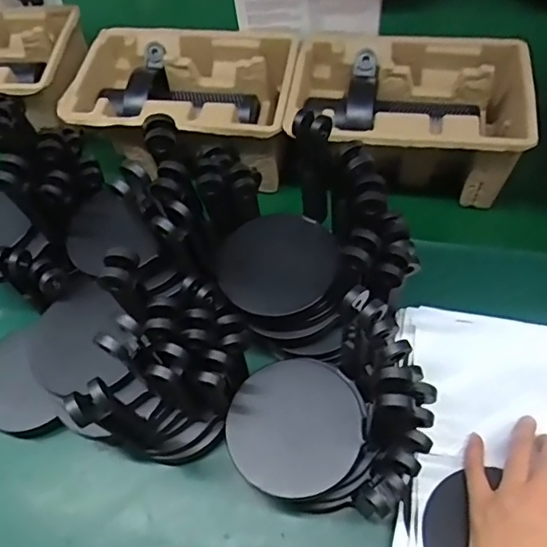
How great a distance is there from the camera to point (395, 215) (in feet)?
1.349

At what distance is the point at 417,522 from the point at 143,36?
0.536 meters

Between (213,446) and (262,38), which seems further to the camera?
(262,38)

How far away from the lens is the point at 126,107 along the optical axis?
1.818 ft

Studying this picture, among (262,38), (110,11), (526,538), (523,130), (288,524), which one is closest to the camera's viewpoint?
(526,538)

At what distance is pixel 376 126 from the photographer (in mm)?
505

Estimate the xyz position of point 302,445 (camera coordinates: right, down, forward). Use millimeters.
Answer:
(21, 125, 395)

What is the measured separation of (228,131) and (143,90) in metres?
0.110

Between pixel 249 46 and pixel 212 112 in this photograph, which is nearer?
pixel 212 112

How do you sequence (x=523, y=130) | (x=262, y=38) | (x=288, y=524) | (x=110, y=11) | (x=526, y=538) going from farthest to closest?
(x=110, y=11) > (x=262, y=38) > (x=523, y=130) > (x=288, y=524) > (x=526, y=538)

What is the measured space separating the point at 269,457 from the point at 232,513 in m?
0.077

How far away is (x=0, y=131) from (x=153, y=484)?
12.13 inches

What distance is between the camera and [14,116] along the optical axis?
0.437 m

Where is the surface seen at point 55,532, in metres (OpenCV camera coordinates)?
(-0.179, 0.213, 0.446)

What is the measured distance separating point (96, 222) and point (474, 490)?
36.5 cm

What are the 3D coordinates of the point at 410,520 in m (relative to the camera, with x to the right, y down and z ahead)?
(0.099, 0.177, 0.390)

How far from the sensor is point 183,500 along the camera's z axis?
0.446 m

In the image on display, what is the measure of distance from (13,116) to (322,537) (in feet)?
1.354

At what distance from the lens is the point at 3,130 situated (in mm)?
417

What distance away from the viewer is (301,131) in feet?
1.290

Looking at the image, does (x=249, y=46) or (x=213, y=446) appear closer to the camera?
(x=213, y=446)

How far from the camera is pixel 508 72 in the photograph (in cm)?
55.2

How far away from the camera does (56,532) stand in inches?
17.56
